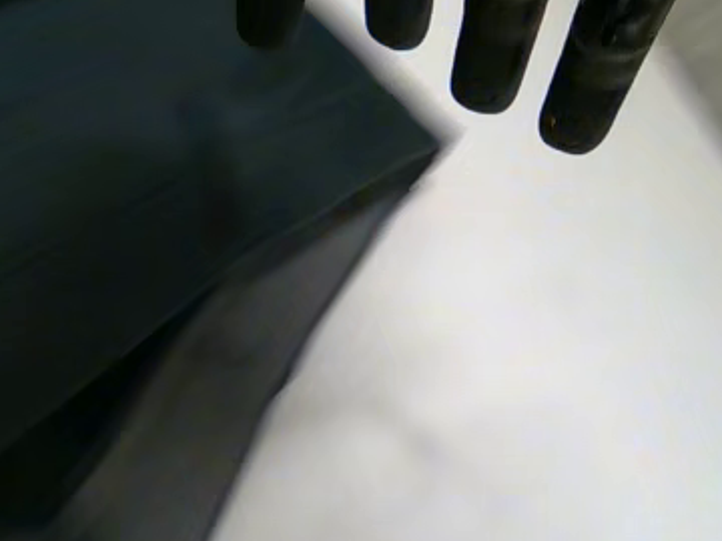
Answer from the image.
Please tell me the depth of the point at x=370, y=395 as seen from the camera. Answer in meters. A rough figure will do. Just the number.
0.32
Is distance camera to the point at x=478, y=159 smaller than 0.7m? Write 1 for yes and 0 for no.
1
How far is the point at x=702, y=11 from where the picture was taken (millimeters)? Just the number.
731
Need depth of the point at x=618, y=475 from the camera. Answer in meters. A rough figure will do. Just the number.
0.39
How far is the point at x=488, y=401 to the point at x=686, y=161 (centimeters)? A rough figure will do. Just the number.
37
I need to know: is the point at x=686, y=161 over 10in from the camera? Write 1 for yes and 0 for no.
1
